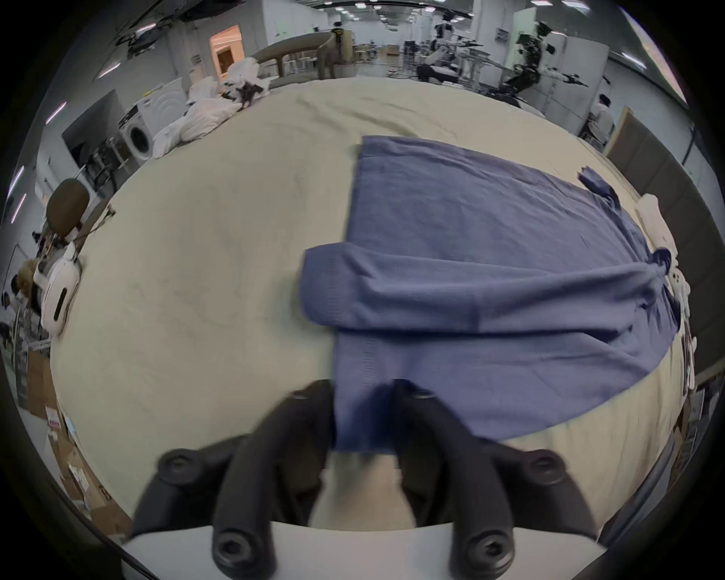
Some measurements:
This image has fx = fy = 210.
<question>which of point (x=380, y=318) and point (x=415, y=258) does the camera see from farther away</question>
<answer>Looks like point (x=415, y=258).</answer>
<question>Where along the depth axis is point (x=481, y=285), counting from the camera (cm)?</question>
<answer>Close to 11.9 centimeters.</answer>
<question>Find the depth of point (x=207, y=361). Give it in cm.</question>
<answer>11.5 centimeters or so.</answer>
<question>Estimate how far from the lens point (x=333, y=457) is. Give it in cm.</question>
<answer>Looks like 9.3 centimeters.</answer>
<question>Tell me how far into the scene point (x=216, y=218) sits, measured from the camera. Give it in cm.</question>
<answer>17.7 centimeters from the camera.</answer>
<question>Find the real distance, not the image one, between point (x=333, y=457) and point (x=207, y=361). Give it in cm.</question>
<answer>Around 10.2 centimeters.</answer>
